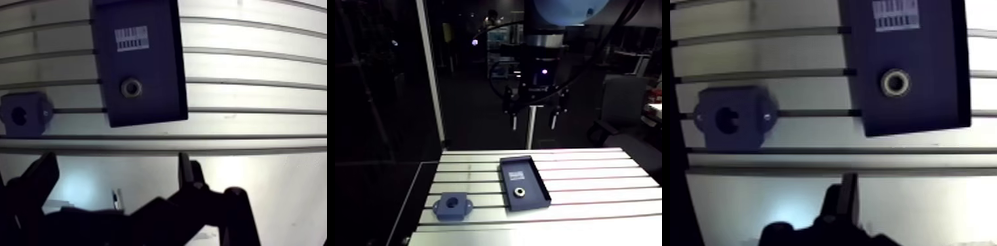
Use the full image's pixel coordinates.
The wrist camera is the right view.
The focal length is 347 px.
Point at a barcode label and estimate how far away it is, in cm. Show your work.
Pixel: (896, 13)
Edge pixels: (872, 16), (919, 12)
Apparent size = √((919 - 872)² + (16 - 12)²) = 47 px
Real size ≈ 5.3 cm
Distance from the camera = focal length × real size / apparent size = 347 × 5.3 / 47 = 39.1 cm
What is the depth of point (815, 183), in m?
0.440
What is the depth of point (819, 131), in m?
0.427
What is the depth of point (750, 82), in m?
0.405
